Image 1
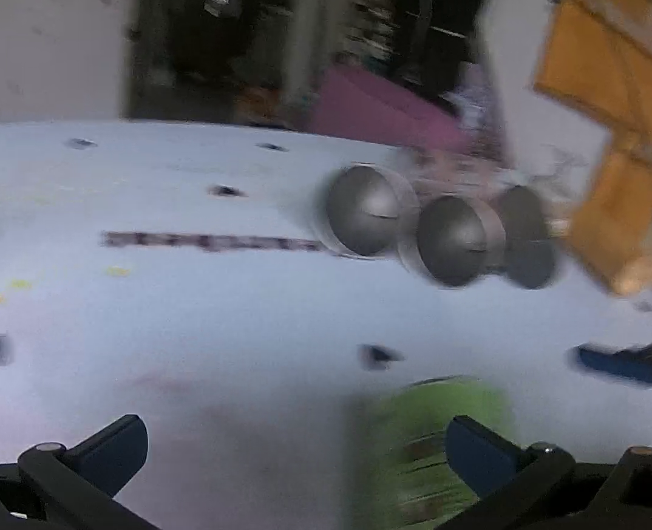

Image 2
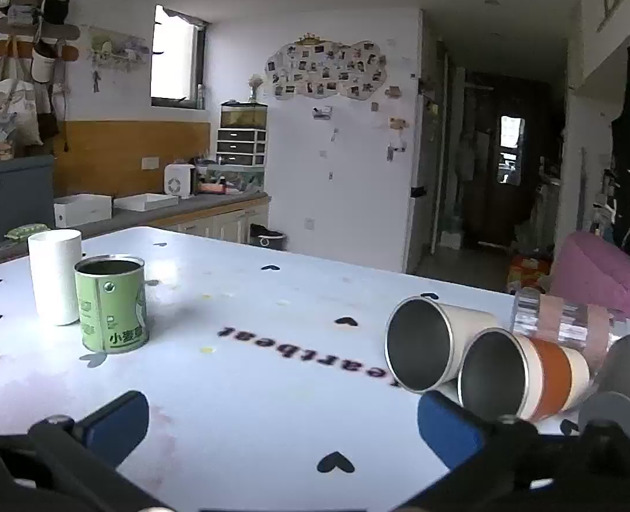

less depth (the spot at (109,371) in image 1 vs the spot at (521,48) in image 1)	the spot at (109,371) in image 1
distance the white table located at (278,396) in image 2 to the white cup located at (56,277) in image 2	26.1 centimeters
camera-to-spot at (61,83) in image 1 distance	223.6 centimeters
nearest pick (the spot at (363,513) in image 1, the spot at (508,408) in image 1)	the spot at (363,513) in image 1
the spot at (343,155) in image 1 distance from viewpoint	60.5 centimeters
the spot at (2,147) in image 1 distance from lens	43.0 centimeters
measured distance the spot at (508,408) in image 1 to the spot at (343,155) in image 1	42.8 centimeters
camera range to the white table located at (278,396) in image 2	32.8 centimeters
